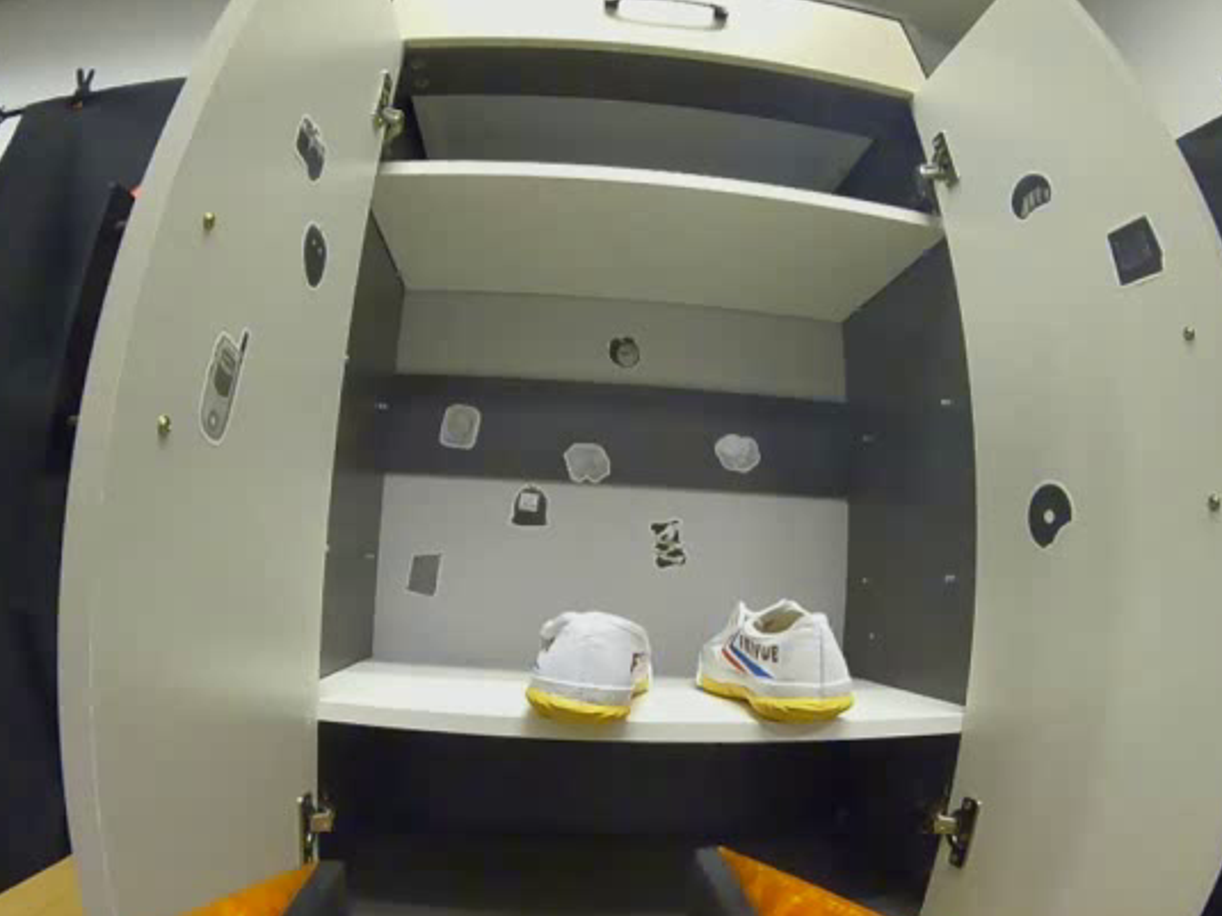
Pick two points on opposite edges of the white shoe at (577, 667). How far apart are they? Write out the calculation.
Physical size ≈ 7.3 cm
Edge pixels: (533, 667), (649, 667)
Size in pixels = 649 - 533 = 116 px
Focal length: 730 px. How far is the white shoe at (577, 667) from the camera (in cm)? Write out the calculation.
Distance from the camera = focal length * physical size / size in pixels = 730 * 7.3 / 116 = 45.9 cm
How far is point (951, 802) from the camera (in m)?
0.449
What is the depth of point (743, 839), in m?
0.695
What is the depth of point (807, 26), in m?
0.473
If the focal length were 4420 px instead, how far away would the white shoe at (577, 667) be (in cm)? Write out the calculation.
Distance from the camera = focal length * physical size / size in pixels = 4420 * 7.3 / 116 = 278.2 cm
